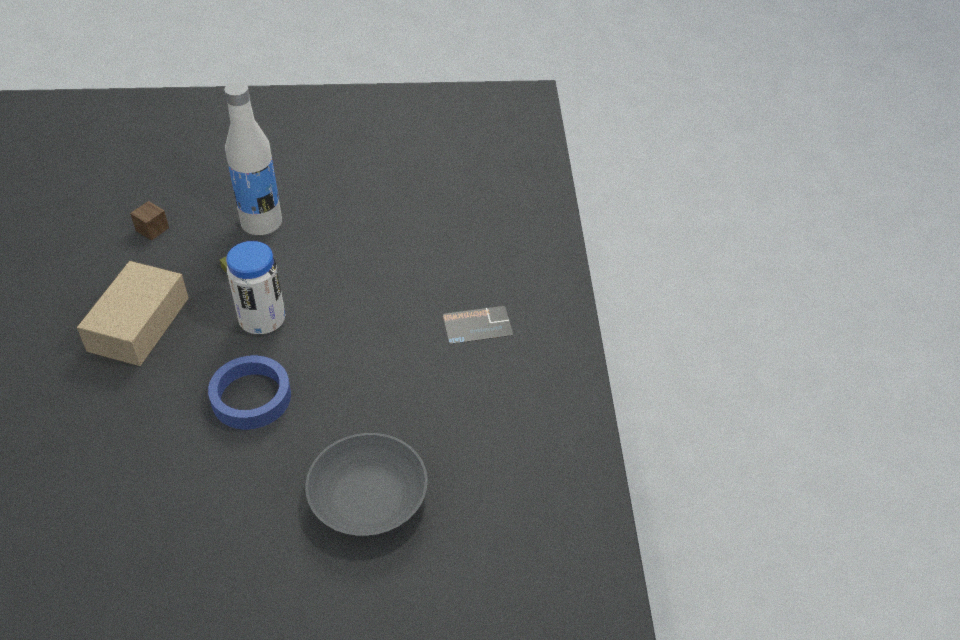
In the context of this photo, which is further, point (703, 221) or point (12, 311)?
point (703, 221)

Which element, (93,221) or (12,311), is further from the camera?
(93,221)

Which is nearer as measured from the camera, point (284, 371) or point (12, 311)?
point (284, 371)

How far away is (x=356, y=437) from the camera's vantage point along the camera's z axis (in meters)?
1.209

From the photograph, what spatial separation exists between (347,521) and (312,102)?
0.812 meters

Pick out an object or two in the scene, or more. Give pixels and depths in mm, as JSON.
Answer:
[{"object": "box", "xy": [133, 313], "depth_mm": 1313}, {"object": "bowl", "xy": [366, 484], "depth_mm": 1196}]

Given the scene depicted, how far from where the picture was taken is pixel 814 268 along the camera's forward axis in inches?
103.99

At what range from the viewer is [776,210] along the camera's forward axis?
2791mm

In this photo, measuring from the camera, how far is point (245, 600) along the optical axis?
43.29 inches

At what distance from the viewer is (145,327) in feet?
4.282

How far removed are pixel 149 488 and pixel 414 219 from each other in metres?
0.551

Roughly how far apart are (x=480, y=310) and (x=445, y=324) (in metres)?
0.054

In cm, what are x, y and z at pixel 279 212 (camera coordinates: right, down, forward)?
(-29.0, -15.6, 148.8)

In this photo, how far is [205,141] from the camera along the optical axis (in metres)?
1.630

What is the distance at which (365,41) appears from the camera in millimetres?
3319

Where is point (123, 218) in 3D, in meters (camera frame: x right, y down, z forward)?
(-0.522, -0.149, 1.505)

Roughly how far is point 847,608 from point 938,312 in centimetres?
89.7

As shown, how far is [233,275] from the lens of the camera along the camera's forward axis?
1285mm
